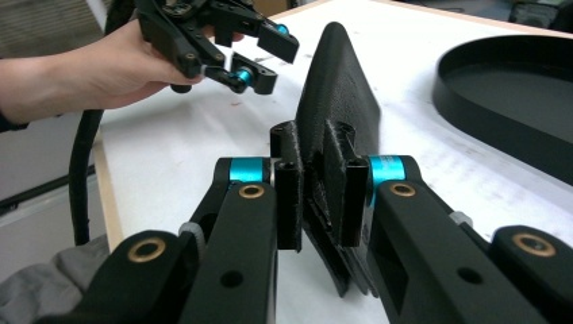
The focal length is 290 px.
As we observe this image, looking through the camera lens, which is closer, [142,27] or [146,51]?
[142,27]

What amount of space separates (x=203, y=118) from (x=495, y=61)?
12.84 inches

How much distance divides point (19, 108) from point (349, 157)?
1.079 feet

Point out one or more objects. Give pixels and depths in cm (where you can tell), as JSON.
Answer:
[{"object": "white mat", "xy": [203, 142], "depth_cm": 29.4}, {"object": "panel", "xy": [334, 101]}]

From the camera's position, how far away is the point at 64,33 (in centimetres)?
215.7

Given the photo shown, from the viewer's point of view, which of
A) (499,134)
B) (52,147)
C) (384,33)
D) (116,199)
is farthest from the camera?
(52,147)

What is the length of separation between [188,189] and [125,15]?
158 millimetres

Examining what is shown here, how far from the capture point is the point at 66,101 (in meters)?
0.278

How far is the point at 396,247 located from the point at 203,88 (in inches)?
14.30

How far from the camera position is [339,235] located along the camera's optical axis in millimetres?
97

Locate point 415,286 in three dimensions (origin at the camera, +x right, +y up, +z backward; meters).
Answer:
(0.025, -0.024, -0.057)

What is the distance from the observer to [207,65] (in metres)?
0.233

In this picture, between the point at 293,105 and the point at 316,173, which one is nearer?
the point at 316,173

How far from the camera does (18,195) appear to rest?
1.253 m

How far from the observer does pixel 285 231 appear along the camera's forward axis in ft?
0.302

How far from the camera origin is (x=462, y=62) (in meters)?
0.317

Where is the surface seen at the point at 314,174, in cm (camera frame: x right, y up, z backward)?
(1.1, -0.5, -11.1)

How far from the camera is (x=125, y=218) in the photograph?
0.767 ft
